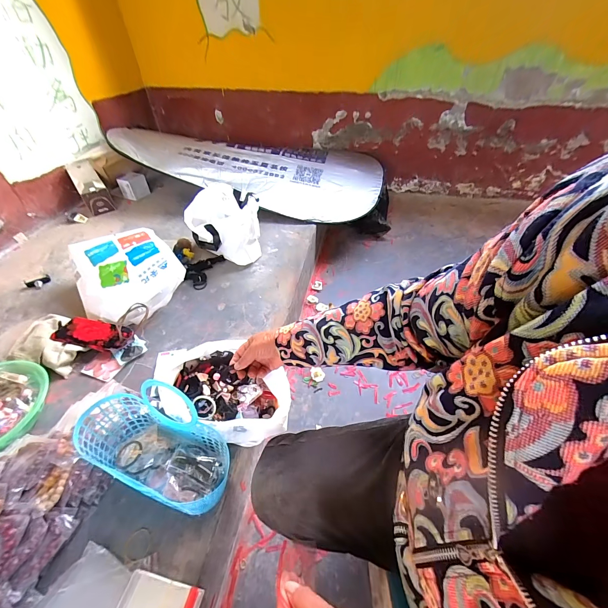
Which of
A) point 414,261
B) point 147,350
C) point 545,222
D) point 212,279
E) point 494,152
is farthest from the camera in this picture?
point 494,152

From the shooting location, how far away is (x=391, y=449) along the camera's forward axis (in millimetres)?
403

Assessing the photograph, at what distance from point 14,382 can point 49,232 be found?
3.085ft

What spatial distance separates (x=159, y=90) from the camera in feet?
6.418

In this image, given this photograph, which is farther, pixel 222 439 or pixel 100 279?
pixel 100 279

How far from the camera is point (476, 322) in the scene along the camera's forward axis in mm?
235

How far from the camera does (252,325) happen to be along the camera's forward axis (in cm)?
90.0

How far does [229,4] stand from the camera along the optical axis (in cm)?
177.6

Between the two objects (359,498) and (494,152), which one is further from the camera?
(494,152)

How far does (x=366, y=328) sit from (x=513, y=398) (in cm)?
28.9

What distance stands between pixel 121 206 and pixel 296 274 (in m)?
1.095

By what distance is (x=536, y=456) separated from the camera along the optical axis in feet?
0.430

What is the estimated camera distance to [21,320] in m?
0.911

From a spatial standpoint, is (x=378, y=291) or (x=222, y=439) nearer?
(x=378, y=291)

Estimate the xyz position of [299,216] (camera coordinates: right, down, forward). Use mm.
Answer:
(-22, -406, 1363)

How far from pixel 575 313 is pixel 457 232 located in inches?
66.22

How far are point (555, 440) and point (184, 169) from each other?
5.325 ft

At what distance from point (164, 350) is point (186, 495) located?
1.378 feet

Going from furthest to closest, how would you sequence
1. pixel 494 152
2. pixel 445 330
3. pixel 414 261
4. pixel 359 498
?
pixel 494 152, pixel 414 261, pixel 359 498, pixel 445 330

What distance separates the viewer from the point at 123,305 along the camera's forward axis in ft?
2.985

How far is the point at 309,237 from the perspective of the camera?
49.67 inches

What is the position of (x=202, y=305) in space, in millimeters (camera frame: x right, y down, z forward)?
(-333, 3, 960)

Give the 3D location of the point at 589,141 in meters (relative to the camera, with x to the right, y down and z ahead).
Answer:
(1.511, -0.859, 1.547)
